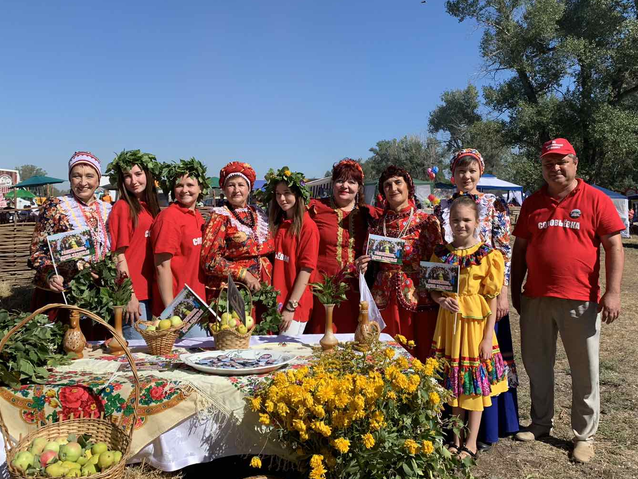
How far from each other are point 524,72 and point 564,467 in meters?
22.1

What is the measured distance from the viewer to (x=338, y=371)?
92.7 inches

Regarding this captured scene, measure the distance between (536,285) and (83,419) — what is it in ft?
10.2

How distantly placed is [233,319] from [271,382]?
2.27ft

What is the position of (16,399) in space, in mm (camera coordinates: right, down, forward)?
(-1453, 768, 2392)

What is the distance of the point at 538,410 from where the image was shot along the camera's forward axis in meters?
3.92

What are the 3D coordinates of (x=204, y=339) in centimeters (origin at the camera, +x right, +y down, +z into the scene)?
(-75, 66, 323)

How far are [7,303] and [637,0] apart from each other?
23572mm

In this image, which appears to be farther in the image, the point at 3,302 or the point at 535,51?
the point at 535,51

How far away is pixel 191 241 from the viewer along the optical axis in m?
3.97

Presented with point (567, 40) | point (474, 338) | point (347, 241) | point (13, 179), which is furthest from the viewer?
point (13, 179)

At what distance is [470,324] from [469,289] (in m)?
0.24

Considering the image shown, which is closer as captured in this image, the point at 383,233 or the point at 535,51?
the point at 383,233

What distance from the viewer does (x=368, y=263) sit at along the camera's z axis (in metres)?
3.81

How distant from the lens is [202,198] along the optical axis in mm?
4399

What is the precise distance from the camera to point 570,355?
143 inches

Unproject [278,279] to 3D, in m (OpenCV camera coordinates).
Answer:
(-0.34, 0.34, 4.07)

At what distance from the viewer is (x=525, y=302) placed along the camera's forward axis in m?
3.83

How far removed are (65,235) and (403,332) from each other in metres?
2.44

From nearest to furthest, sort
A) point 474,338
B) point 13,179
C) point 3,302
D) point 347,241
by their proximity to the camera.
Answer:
point 474,338, point 347,241, point 3,302, point 13,179

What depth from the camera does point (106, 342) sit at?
298cm

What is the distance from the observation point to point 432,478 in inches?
85.3

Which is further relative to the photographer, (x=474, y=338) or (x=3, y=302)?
(x=3, y=302)
